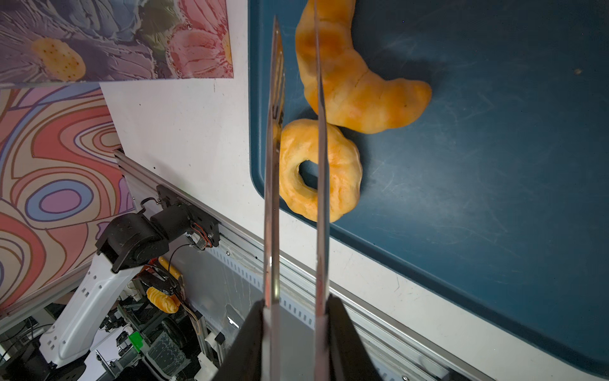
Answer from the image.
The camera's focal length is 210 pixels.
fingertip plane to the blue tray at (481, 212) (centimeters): 9
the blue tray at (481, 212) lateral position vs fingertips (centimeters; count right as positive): +15
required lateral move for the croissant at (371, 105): right
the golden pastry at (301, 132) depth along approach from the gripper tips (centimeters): 15
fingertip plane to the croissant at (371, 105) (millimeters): 102
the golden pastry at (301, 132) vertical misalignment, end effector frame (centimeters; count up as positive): +4
